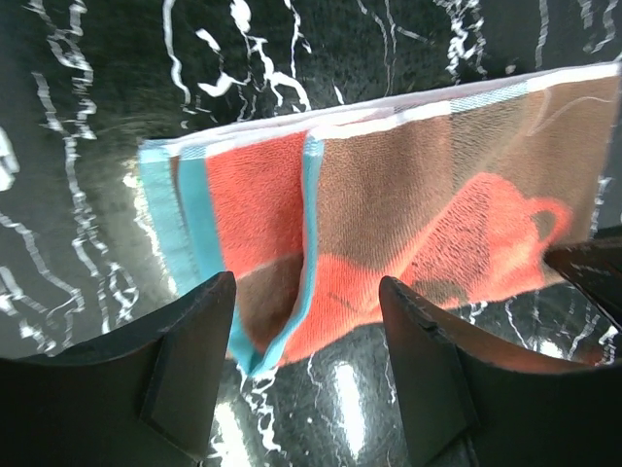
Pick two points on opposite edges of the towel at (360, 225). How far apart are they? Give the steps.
Real span ≈ 25.5 cm
Opposite edges: (166, 265), (597, 177)
Apparent span = √((597 − 166)² + (265 − 177)²) = 440 px
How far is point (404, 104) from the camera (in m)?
0.183
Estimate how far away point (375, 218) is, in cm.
19.0
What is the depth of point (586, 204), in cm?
23.1
